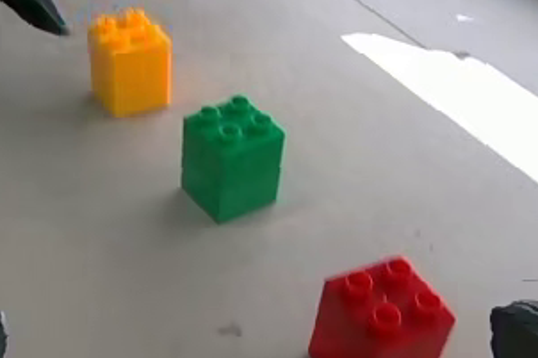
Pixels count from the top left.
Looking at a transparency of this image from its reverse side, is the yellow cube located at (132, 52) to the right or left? right
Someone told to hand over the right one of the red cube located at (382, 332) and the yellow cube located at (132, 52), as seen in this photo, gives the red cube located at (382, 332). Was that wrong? no
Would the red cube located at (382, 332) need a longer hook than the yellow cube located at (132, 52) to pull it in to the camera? no
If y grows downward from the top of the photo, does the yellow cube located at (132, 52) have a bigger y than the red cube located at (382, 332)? no
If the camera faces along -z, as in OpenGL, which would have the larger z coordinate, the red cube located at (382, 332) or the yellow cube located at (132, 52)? the red cube
